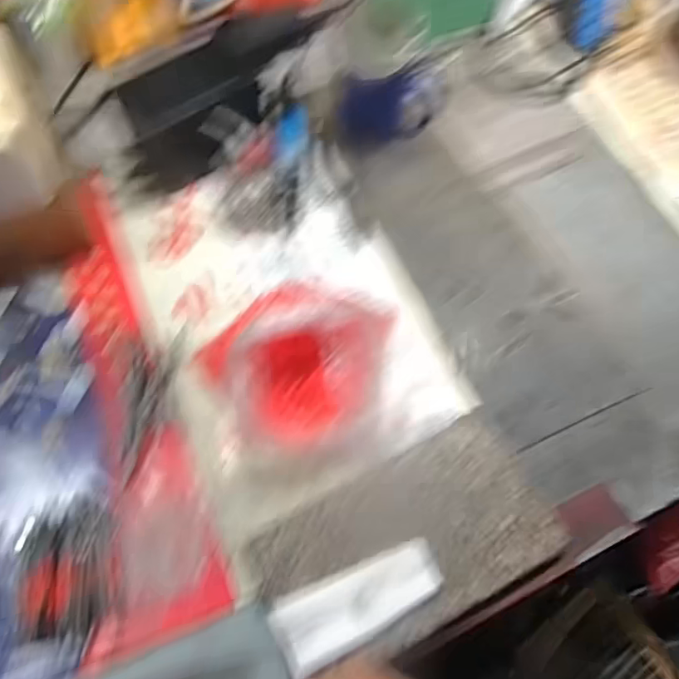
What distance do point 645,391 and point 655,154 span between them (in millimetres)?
323

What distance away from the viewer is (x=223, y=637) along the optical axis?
0.40 meters

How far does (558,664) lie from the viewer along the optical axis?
0.70 meters

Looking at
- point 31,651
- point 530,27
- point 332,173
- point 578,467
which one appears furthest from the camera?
point 530,27

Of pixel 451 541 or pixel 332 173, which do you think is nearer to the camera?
pixel 451 541

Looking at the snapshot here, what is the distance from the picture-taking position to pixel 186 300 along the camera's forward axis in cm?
54.2

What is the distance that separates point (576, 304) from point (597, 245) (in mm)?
87

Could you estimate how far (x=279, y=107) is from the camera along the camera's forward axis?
2.008 feet

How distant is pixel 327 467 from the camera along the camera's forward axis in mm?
459

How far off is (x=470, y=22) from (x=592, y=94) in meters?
0.20

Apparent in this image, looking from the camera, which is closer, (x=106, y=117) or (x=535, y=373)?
(x=535, y=373)

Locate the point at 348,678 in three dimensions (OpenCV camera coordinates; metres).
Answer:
(0.005, 0.214, 0.306)

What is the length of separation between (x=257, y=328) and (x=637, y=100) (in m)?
0.60

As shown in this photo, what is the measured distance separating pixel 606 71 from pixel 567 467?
0.53 metres

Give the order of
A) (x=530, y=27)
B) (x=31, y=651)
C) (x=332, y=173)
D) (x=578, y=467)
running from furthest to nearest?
(x=530, y=27)
(x=332, y=173)
(x=578, y=467)
(x=31, y=651)

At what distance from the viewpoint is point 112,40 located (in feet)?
2.28

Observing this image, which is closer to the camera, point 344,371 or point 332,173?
point 344,371

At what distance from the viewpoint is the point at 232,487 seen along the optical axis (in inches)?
17.83

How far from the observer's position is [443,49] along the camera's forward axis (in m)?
0.72

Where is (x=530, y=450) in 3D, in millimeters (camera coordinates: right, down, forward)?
(182, 107, 484)

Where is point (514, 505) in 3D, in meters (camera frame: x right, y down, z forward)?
(0.149, 0.143, 0.430)

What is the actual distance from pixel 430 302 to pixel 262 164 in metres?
0.24

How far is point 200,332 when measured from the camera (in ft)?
1.73
